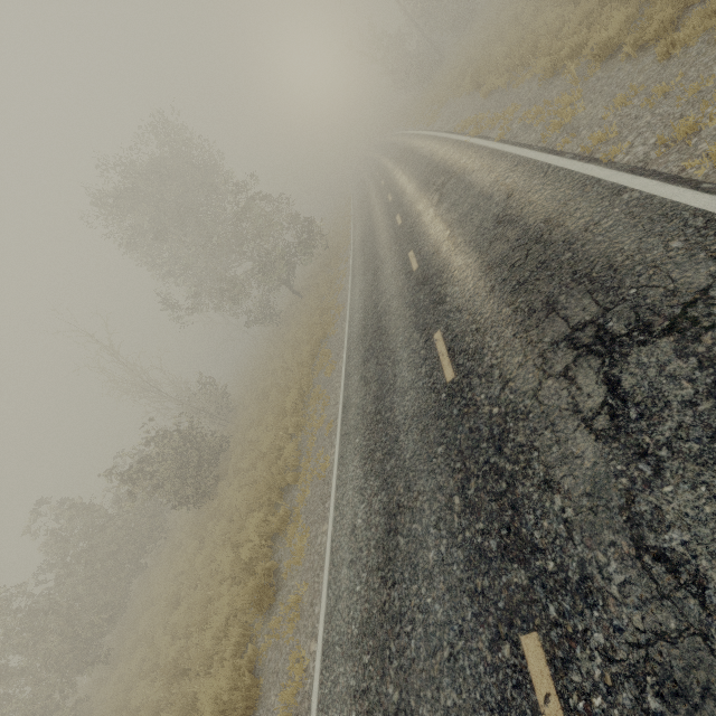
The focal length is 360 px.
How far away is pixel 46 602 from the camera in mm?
18641

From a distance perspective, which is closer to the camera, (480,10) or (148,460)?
(148,460)

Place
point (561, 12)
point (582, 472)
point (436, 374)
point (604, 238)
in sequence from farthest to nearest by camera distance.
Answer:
1. point (561, 12)
2. point (436, 374)
3. point (604, 238)
4. point (582, 472)

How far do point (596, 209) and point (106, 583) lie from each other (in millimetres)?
25763

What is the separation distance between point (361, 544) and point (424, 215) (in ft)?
33.6

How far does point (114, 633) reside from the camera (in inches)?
744

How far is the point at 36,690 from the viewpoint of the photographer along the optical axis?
1480cm

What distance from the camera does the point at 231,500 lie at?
48.0 feet

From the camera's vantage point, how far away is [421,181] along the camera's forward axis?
15.0 meters

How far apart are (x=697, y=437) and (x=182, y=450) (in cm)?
1932

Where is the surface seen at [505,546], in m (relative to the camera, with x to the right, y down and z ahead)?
(1.50, 1.92, 3.64)

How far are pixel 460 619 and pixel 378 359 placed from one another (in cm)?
595

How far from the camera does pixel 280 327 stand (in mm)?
30078

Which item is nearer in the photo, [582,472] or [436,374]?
[582,472]

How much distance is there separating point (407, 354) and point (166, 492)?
49.1 feet

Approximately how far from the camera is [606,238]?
477 cm

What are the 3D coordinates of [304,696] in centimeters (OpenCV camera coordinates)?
(-79, 503, 532)

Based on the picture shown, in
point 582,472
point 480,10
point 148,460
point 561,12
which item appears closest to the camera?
point 582,472

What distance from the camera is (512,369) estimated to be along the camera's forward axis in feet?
16.0

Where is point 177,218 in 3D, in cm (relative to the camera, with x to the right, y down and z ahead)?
(-1028, -792, 2036)

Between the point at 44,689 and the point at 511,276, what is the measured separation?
23666 mm

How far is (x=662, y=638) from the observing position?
2.40m

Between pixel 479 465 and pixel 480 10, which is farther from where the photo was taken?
pixel 480 10
